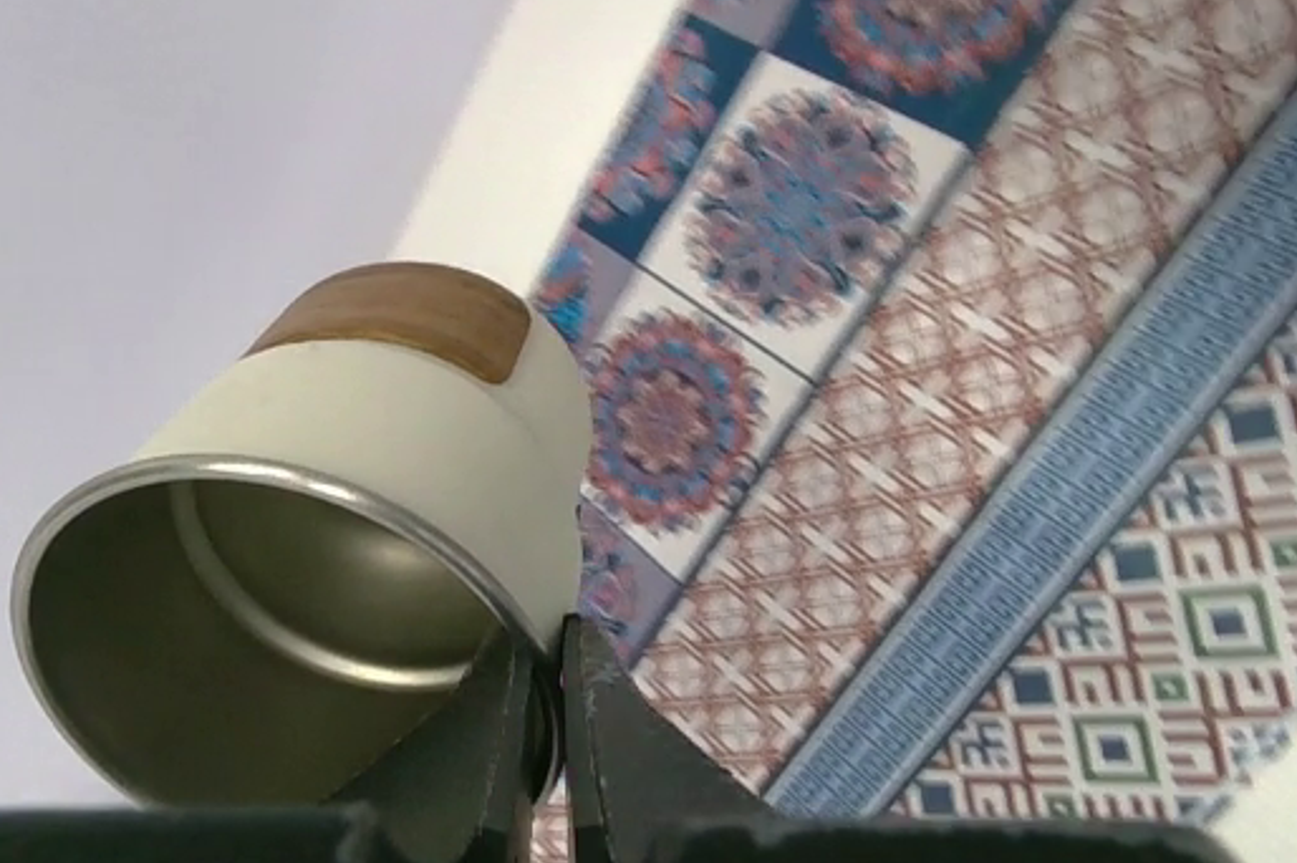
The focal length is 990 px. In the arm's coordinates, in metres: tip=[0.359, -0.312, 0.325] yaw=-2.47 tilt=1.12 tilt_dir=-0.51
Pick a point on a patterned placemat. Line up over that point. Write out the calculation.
Patterned placemat: pixel (975, 505)
Where the gripper would land: (1041, 622)
Gap right in the image ≈ -0.023 m
Gap up in the image ≈ 0.048 m
Image right, in the arm's axes = (cos(yaw), sin(yaw)) = (cos(-2.47), sin(-2.47)) = (-0.783, -0.622)
Image up, in the arm's axes = (-sin(yaw), cos(yaw)) = (0.622, -0.783)
Move = gap right * image right + gap up * image up = -0.023 * (-0.783, -0.622) + 0.048 * (0.622, -0.783) = (0.048, -0.023) m
New position = tip + move = (0.359, -0.312) + (0.048, -0.023) = (0.407, -0.335) m
Length of the move = sqrt(0.048^2 + (-0.023)^2) = 0.053 m
Already lined up (within 0.02 m)? 0.053 >= 0.02, so no
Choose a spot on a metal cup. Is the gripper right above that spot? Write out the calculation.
Metal cup: pixel (251, 604)
Where the gripper would land: (1041, 622)
Gap right in the image ≈ -0.060 m
Gap up in the image ≈ 0.005 m
Image right, in the arm's axes = (cos(yaw), sin(yaw)) = (cos(-2.47), sin(-2.47)) = (-0.783, -0.622)
Image up, in the arm's axes = (-sin(yaw), cos(yaw)) = (0.622, -0.783)
Move = gap right * image right + gap up * image up = -0.060 * (-0.783, -0.622) + 0.005 * (0.622, -0.783) = (0.050, 0.033) m
New position = tip + move = (0.359, -0.312) + (0.050, 0.033) = (0.409, -0.279) m
Length of the move = sqrt(0.050^2 + 0.033^2) = 0.060 m
Lined up (within 0.02 m)? 0.060 >= 0.02, so no
